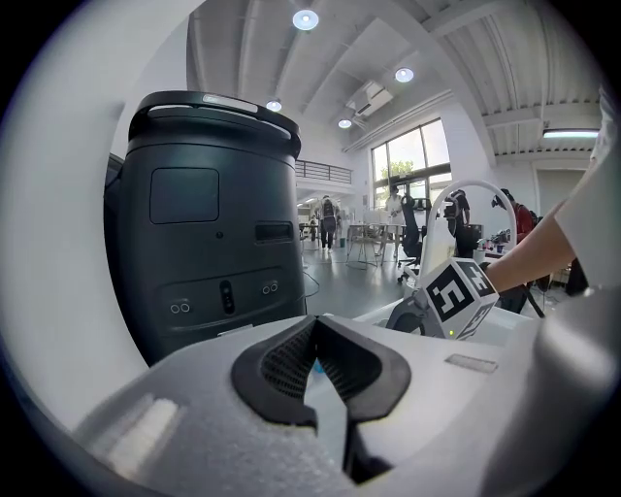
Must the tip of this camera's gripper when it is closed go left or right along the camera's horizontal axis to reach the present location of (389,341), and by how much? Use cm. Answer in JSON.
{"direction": "right", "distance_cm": 3.1}

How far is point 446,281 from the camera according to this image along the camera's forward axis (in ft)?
0.454

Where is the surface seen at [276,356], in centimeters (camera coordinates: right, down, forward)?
(-1.7, 5.4, 6.0)

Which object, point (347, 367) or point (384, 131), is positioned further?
point (384, 131)

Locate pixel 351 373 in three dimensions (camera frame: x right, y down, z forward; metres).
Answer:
(0.021, 0.068, 0.063)

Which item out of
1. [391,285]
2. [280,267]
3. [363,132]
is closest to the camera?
[280,267]

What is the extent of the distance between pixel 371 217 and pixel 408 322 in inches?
113.02

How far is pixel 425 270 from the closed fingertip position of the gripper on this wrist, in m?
0.301

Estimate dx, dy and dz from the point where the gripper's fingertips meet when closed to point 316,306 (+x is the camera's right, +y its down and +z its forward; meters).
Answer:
(0.040, 0.559, 1.320)

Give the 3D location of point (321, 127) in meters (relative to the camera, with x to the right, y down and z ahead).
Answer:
(0.396, -4.935, 5.110)

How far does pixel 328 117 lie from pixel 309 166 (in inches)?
90.84

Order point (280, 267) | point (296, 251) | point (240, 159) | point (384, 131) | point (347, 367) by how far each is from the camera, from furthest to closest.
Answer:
point (384, 131) > point (296, 251) > point (280, 267) > point (240, 159) > point (347, 367)

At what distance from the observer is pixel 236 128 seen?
0.293 metres

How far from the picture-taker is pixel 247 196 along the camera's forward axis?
34.2 centimetres

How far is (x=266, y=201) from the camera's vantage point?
380mm

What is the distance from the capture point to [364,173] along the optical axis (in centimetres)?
584.9

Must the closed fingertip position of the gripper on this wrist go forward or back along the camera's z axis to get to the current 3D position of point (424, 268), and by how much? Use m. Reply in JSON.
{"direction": "forward", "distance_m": 0.172}

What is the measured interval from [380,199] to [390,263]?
3.995 meters

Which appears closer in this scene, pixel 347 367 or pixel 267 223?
pixel 347 367

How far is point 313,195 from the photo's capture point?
590.8 cm

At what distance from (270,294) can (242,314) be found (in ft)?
0.316

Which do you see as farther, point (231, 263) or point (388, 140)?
point (388, 140)

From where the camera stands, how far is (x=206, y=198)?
0.918ft

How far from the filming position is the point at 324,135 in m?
5.245

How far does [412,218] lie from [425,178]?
3942 mm

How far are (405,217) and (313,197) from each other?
182.15 inches

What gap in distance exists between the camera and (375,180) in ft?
19.163
